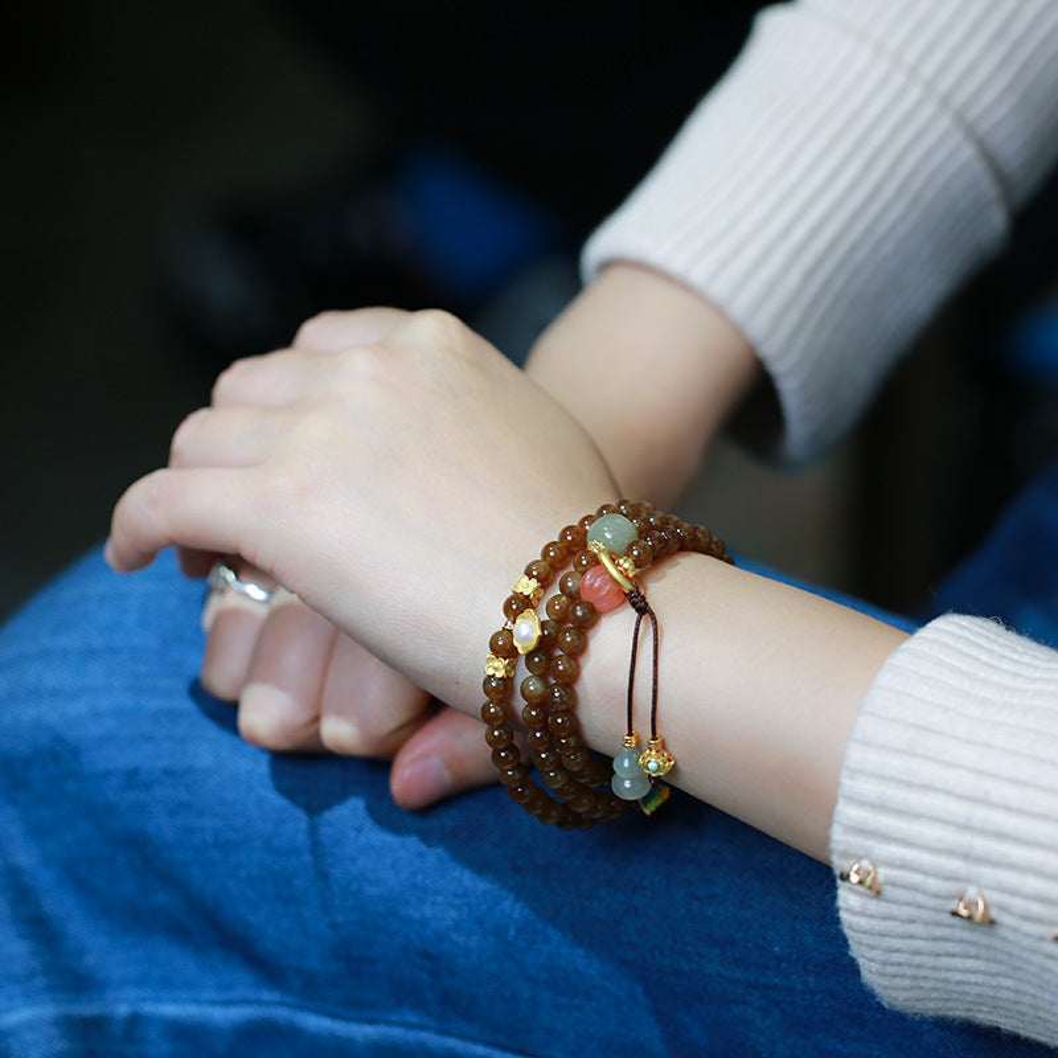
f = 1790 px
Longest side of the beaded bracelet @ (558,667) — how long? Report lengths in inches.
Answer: around 2.6 in
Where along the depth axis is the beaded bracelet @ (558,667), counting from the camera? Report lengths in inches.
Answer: around 14.1 in
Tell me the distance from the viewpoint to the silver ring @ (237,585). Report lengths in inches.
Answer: around 16.2 in
